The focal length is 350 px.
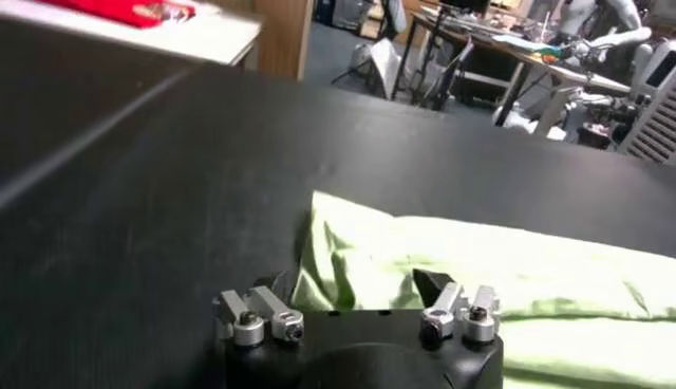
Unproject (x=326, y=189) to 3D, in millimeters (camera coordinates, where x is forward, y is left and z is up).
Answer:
(333, 11, 6)

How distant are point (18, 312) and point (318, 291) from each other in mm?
160

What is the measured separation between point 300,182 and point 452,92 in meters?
3.968

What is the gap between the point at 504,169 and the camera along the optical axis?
0.476 meters

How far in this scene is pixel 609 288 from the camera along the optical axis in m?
0.281

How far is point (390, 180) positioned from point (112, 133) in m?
0.282

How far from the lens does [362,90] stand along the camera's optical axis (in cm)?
329.4

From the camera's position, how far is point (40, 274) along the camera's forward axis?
0.194m

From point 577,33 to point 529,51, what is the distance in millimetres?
1124

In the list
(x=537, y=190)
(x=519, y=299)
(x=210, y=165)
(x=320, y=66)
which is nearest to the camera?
(x=519, y=299)

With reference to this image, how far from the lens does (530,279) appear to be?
0.904ft

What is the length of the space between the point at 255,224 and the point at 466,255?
6.89 inches

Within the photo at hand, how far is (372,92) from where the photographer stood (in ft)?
10.806

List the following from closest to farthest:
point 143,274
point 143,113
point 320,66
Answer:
point 143,274 → point 143,113 → point 320,66

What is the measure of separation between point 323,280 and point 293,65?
902 millimetres

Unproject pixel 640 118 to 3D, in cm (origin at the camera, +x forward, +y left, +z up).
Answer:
(138.3, -121.5, 30.9)

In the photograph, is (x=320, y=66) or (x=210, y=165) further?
(x=320, y=66)

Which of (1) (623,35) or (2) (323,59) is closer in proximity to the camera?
(1) (623,35)

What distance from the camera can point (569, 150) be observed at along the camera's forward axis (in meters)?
0.602

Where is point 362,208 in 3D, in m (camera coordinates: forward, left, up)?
(0.304, -0.021, -0.011)

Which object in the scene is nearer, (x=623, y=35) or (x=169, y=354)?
(x=169, y=354)

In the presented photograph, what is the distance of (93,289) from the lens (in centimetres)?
19.3

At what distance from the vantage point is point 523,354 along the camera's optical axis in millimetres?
207
